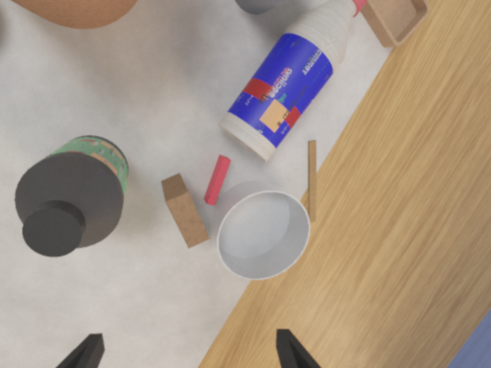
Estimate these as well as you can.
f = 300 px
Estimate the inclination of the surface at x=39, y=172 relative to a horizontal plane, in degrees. 55 deg
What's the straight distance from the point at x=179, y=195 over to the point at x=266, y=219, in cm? 14.2 cm
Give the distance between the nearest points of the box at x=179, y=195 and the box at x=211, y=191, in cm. 1.2 cm
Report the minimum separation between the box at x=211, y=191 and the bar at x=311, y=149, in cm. 9.7 cm
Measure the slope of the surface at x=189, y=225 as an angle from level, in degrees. 0 deg
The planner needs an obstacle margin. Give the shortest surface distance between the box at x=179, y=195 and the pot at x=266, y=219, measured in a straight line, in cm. 1.4 cm
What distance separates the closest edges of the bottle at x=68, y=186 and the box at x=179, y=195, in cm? 3.4 cm
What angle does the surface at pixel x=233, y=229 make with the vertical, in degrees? 90 deg
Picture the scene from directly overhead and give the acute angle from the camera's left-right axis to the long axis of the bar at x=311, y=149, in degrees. 85 deg
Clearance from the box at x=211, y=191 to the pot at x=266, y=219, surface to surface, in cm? 0.5 cm
